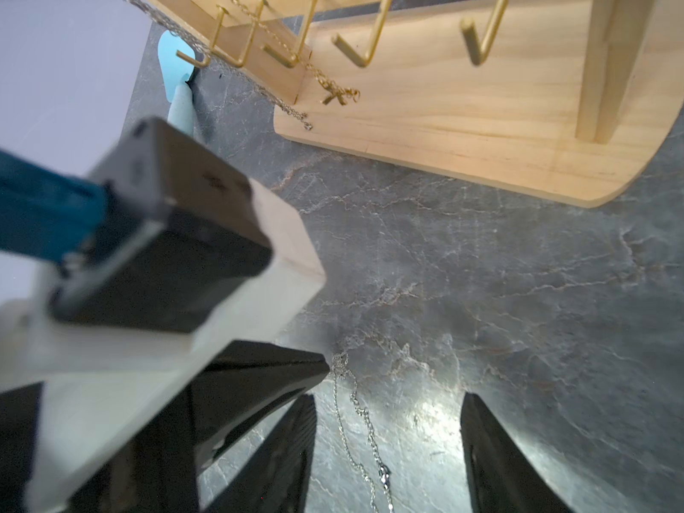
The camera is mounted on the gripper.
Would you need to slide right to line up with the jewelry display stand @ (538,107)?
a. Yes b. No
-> a.
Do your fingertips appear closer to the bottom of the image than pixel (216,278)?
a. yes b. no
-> a.
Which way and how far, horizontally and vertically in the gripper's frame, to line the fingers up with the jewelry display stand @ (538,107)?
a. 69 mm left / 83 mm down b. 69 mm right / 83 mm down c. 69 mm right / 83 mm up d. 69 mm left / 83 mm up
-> c.
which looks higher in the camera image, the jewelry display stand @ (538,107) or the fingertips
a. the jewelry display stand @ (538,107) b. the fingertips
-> a.
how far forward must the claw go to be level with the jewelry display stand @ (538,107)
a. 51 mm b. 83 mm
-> b.
